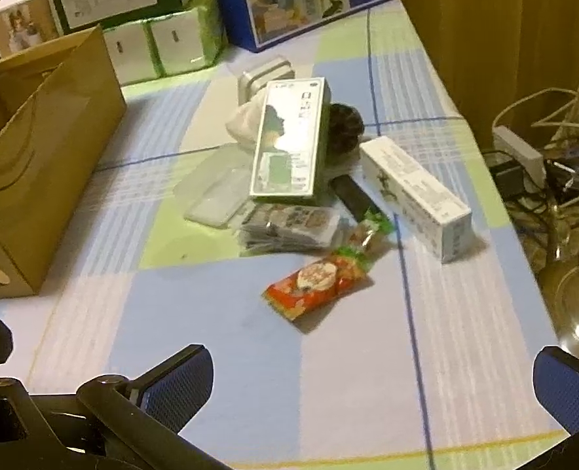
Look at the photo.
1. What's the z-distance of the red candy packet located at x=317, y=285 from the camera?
33.6 cm.
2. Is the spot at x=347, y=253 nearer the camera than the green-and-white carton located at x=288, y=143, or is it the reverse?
The spot at x=347, y=253.
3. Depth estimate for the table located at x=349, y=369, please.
30.2 cm.
